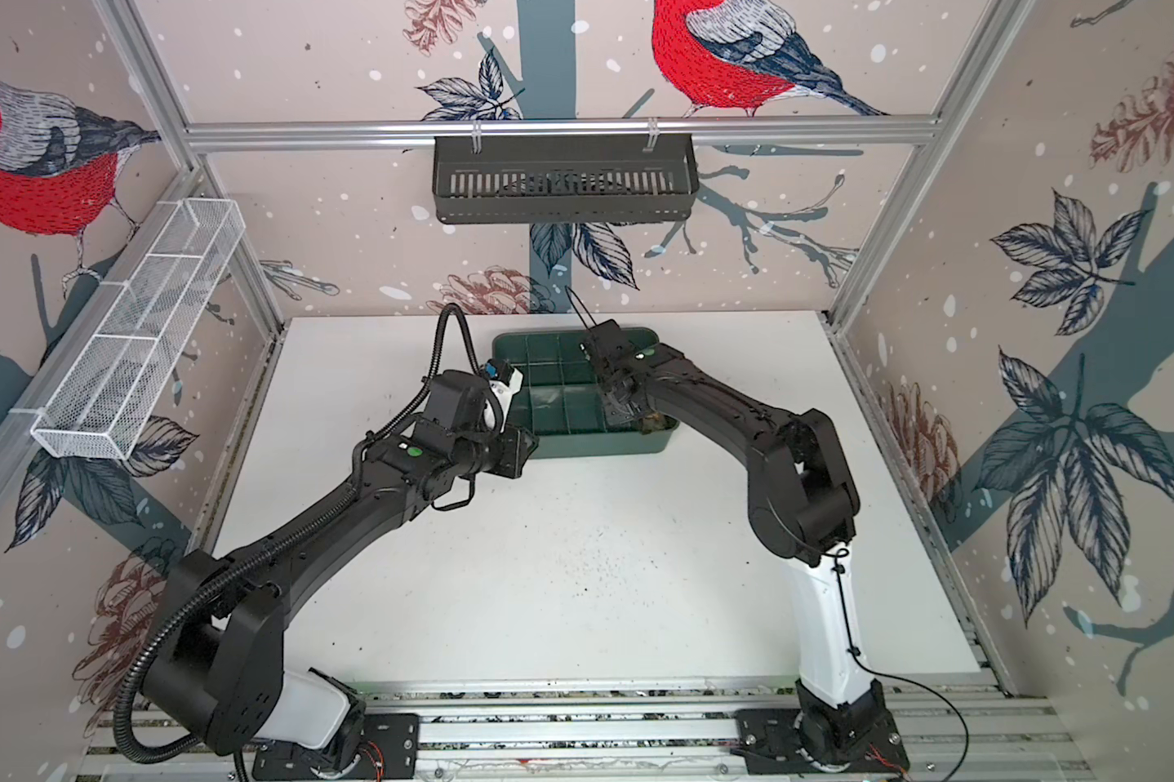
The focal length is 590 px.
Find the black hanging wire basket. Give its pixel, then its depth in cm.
(486, 186), 106.8 cm
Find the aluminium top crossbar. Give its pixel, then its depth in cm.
(630, 133), 92.2 cm
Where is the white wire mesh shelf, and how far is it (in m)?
(98, 408), 0.706 m
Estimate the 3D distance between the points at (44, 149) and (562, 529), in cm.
84.7
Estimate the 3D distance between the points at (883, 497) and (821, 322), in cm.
40.3
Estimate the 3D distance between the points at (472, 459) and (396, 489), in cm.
14.8
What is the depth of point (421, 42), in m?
0.872
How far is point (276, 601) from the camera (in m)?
0.427
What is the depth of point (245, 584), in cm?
44.7
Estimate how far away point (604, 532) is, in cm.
93.4
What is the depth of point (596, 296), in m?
1.234
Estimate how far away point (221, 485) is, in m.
1.045
